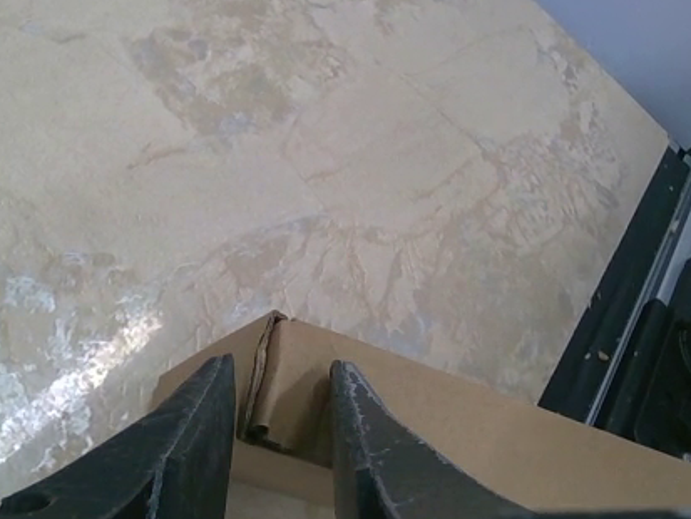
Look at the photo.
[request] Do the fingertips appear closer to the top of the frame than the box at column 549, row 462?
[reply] Yes
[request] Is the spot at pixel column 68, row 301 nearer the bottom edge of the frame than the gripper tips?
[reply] No
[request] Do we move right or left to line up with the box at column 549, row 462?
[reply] Right
